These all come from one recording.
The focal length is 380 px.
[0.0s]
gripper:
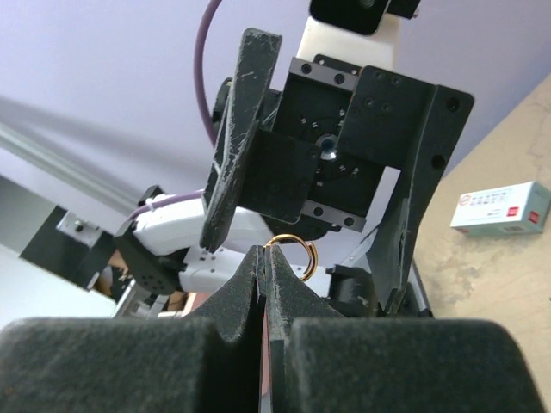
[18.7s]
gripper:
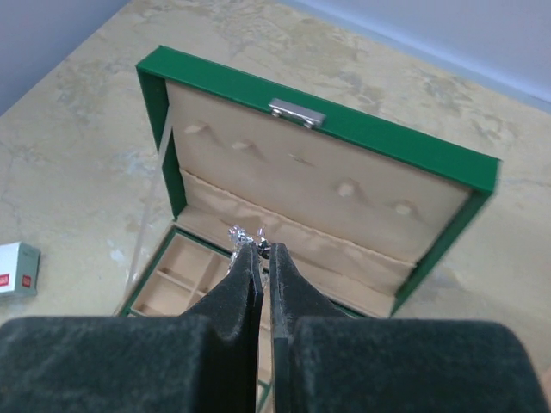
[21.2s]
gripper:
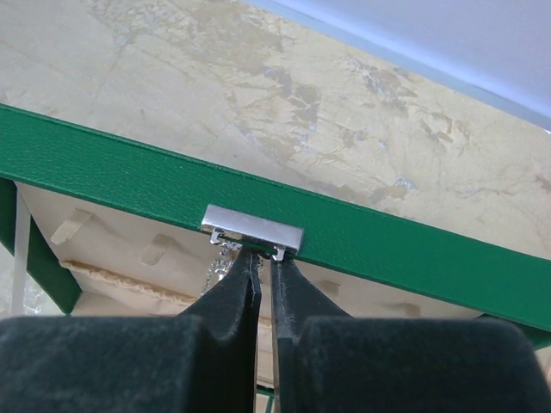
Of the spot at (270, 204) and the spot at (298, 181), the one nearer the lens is the spot at (270, 204).
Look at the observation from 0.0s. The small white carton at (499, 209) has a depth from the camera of eighteen inches.
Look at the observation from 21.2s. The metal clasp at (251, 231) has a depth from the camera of five inches.
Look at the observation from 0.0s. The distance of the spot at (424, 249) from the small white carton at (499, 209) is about seven inches.
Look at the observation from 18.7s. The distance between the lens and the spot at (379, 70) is twenty inches.
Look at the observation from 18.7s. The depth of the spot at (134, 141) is nineteen inches.
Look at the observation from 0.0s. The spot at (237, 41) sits twenty-four inches from the camera.
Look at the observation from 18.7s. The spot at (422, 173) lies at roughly nine inches from the camera.
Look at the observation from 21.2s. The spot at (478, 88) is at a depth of seventeen inches.
